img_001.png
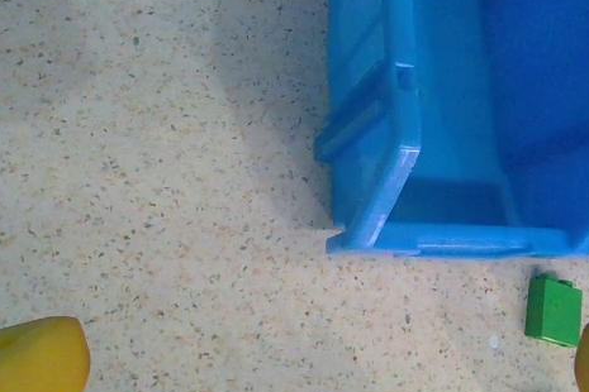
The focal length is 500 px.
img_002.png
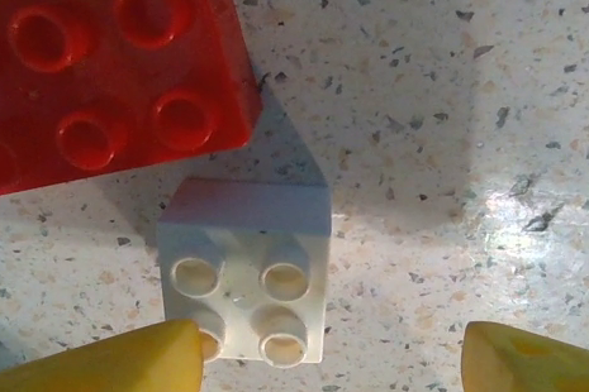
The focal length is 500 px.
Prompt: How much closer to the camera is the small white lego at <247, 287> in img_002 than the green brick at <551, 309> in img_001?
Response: 226 mm

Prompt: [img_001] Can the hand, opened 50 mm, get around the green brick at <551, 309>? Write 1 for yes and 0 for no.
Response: 1

